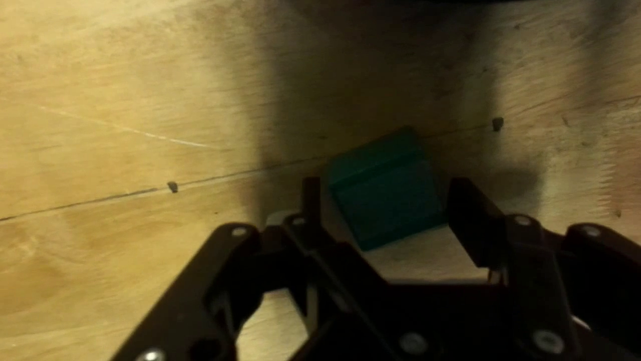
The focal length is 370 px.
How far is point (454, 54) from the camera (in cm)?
14.2
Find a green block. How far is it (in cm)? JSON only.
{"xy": [381, 182], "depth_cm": 14.4}
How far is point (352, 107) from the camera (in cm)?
15.3
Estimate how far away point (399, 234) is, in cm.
15.2
